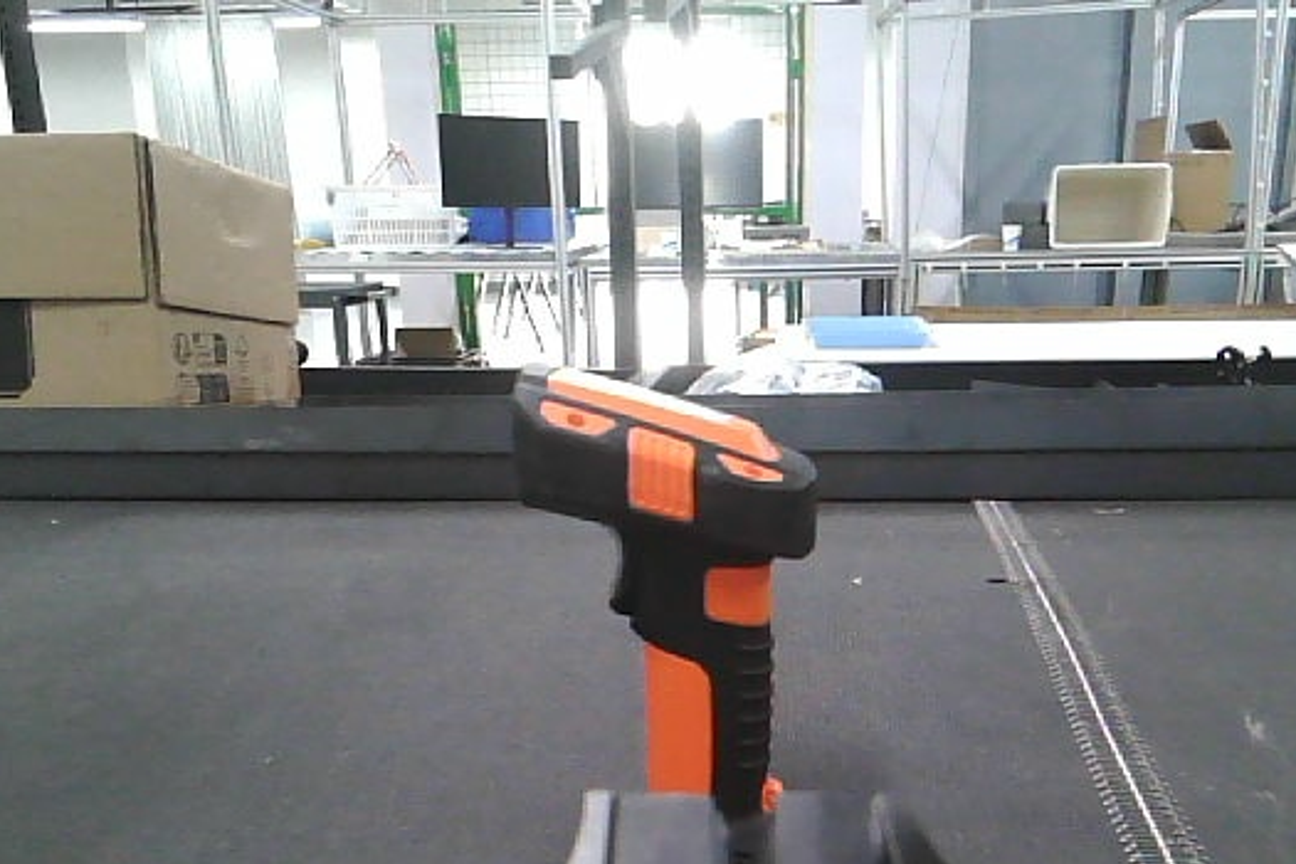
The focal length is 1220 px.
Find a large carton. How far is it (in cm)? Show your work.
Position in the image: (119, 260)
Endpoints: (125, 134), (125, 403)
Apparent size = 403 - 134 = 269 px
Actual size ≈ 21.5 cm
Depth = focal length * actual size / apparent size = 1220 * 21.5 / 269 = 97.5 cm
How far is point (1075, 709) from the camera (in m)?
0.582
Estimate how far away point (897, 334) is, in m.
2.354
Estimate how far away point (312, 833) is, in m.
0.483
